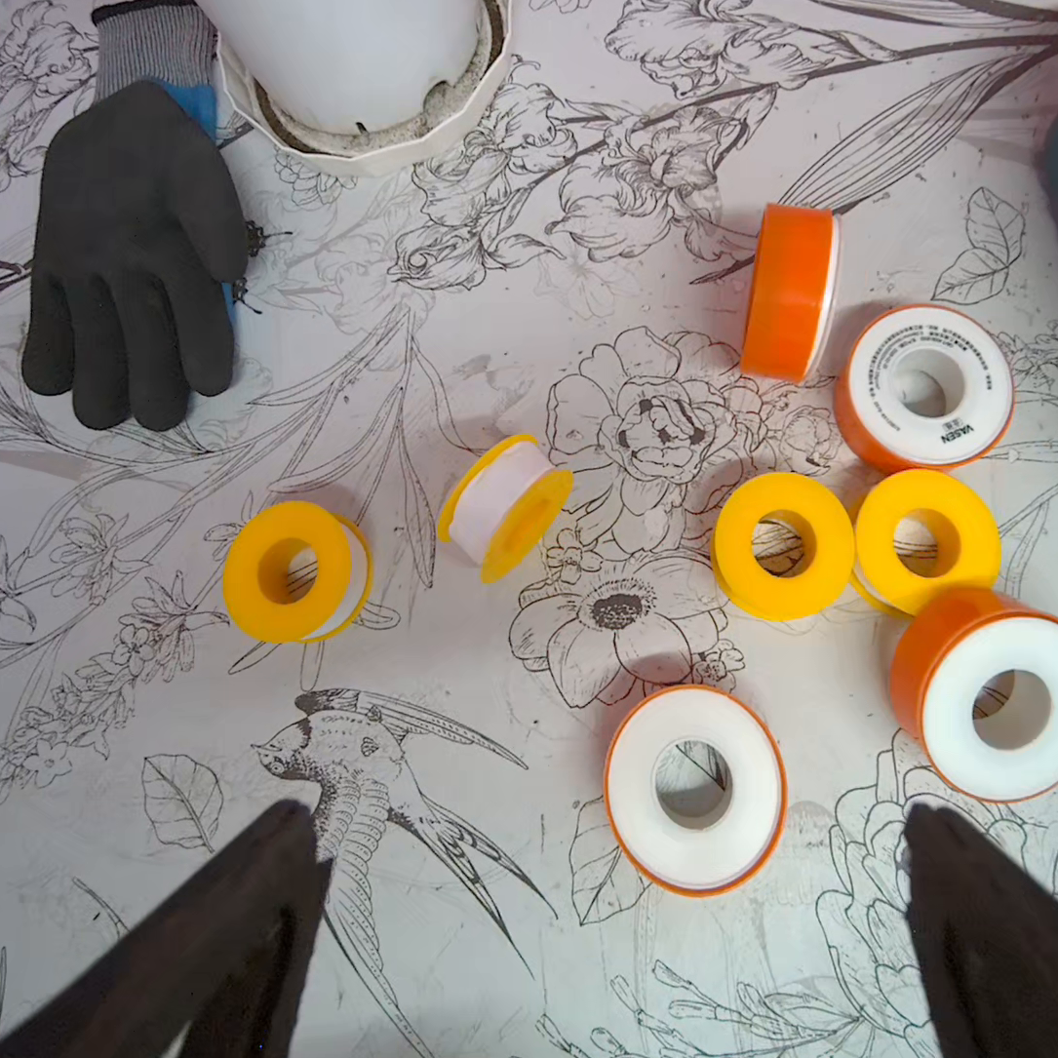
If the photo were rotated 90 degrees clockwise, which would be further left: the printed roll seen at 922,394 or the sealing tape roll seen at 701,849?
the sealing tape roll
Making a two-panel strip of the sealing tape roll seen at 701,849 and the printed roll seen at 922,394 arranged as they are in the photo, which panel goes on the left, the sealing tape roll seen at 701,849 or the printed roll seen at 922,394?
the sealing tape roll
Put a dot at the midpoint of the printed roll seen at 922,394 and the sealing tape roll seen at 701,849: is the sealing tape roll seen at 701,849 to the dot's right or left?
left
